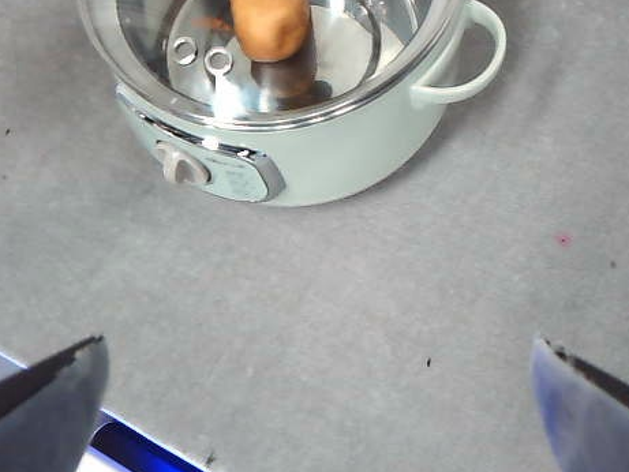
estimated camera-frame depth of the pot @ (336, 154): 0.383 m.
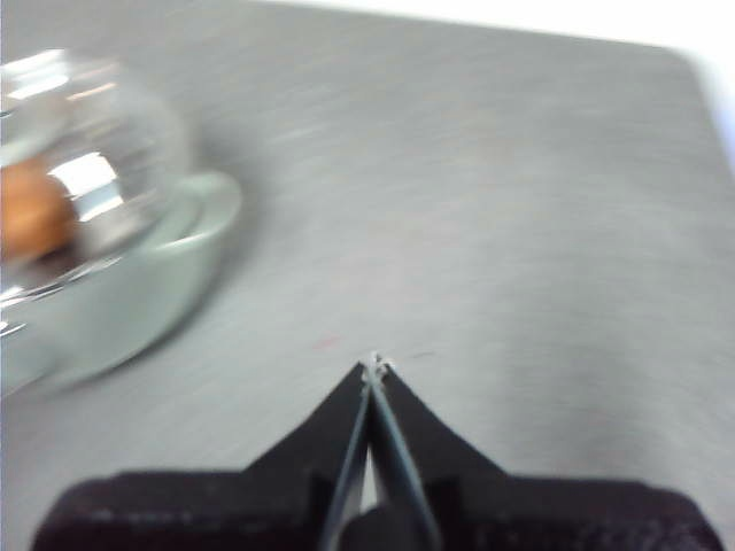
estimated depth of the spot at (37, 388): 0.420 m.
